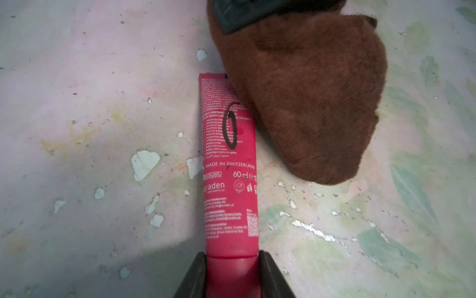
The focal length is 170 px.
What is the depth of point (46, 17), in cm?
13.6
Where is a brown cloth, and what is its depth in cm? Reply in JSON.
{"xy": [309, 103], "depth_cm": 9.8}
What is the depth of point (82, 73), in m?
0.126
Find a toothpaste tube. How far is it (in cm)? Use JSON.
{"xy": [229, 180], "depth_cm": 9.6}
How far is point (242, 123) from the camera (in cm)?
11.0
